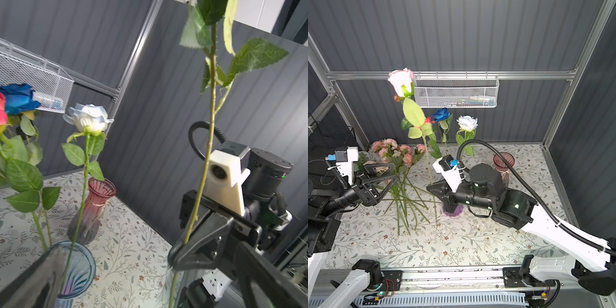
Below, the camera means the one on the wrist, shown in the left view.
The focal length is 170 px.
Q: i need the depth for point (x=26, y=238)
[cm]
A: Its depth is about 52.3 cm.
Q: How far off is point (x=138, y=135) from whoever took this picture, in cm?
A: Around 92.3 cm.
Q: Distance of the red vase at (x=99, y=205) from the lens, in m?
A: Around 0.559 m.
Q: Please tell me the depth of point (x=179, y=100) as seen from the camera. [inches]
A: Looks like 32.4 in.
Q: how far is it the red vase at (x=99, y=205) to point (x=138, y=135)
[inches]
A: I get 17.8 in.
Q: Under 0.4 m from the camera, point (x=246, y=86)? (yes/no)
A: No
